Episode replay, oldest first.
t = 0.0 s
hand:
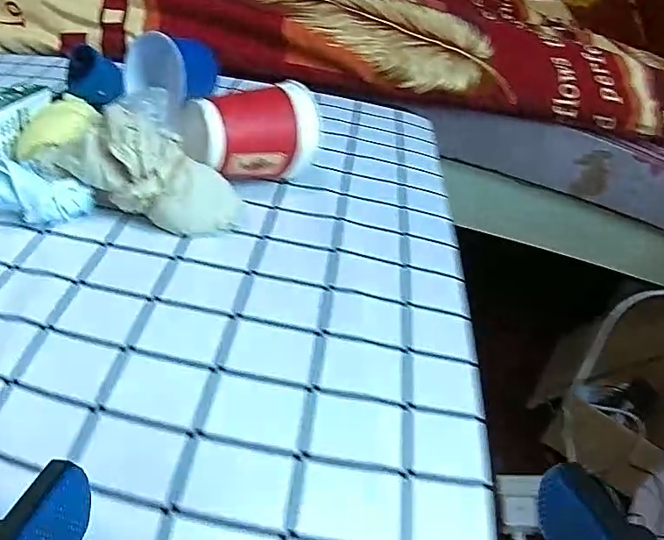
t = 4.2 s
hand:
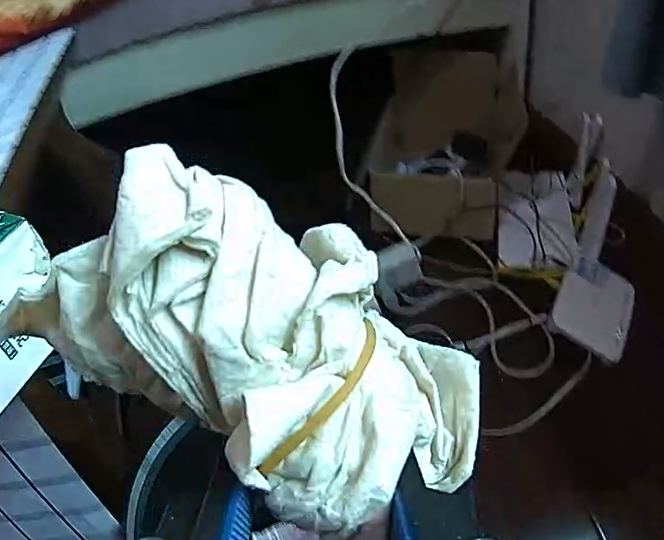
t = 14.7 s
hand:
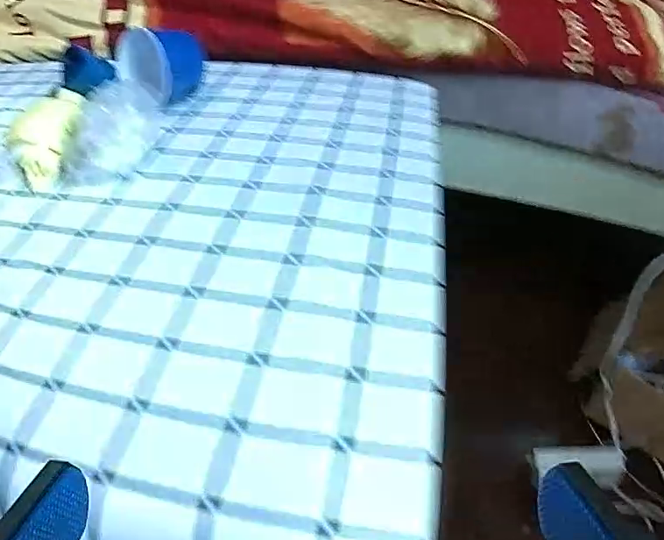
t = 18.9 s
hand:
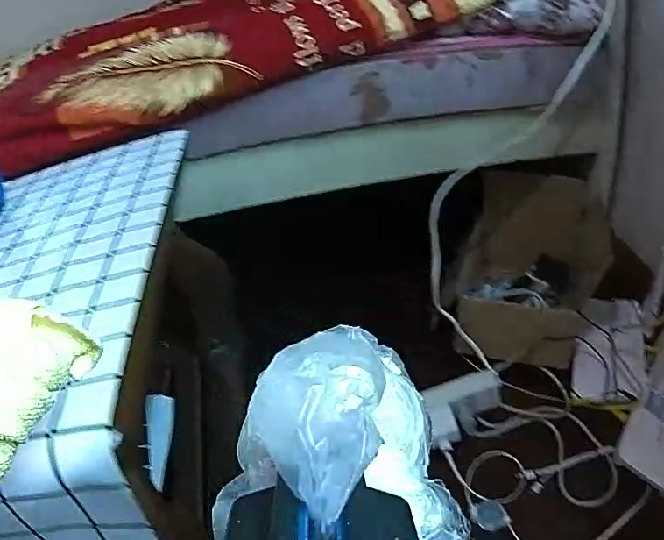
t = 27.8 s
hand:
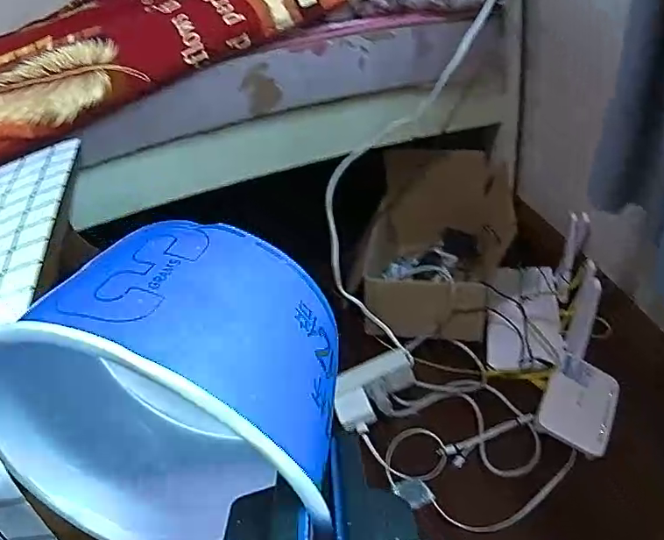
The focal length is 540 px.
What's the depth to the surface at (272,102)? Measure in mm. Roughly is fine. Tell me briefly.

Roughly 779 mm from the viewpoint.

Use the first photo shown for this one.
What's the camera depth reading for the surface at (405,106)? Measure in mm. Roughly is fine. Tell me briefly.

Somewhere near 634 mm.

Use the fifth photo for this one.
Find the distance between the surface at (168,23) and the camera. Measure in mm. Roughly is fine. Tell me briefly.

I'd say 690 mm.

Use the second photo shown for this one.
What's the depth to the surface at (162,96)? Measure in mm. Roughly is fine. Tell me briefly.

Its depth is about 767 mm.

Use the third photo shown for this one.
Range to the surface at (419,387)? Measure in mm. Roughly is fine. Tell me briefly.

It's roughly 236 mm from the lens.

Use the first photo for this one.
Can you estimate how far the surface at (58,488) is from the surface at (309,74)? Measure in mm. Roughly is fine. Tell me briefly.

585 mm

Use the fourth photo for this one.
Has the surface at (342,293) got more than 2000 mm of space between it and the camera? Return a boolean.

false

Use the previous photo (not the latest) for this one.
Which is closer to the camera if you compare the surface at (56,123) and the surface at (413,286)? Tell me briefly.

The surface at (56,123) is nearer the lens.

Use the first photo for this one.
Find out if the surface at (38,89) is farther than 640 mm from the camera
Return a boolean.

false

